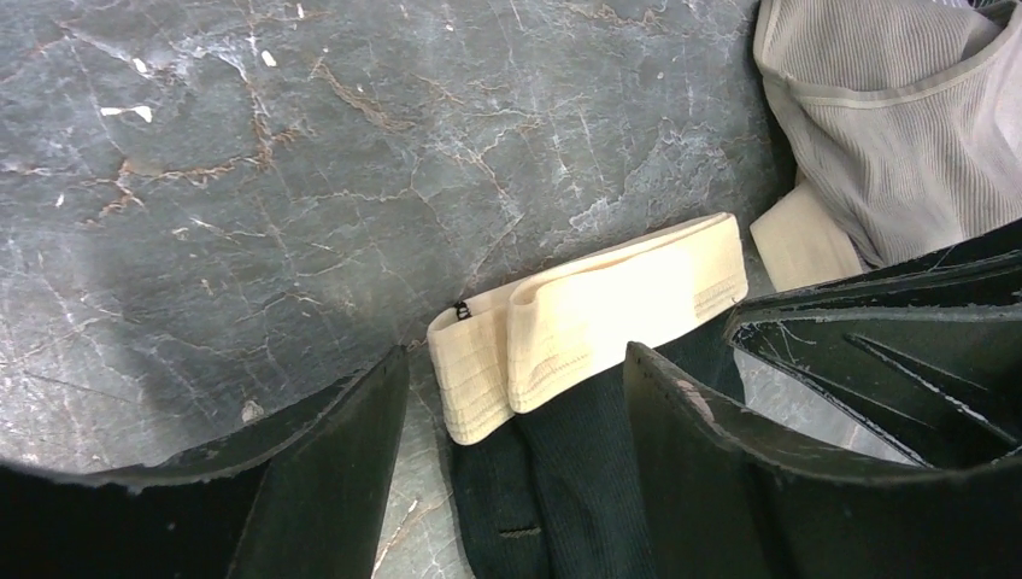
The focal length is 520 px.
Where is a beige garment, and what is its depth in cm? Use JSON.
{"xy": [547, 331], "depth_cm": 16.2}
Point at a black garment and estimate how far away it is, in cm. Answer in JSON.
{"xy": [547, 495], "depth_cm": 16.8}
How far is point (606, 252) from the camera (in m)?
0.181
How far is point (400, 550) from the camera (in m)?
0.156
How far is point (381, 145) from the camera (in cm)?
14.8
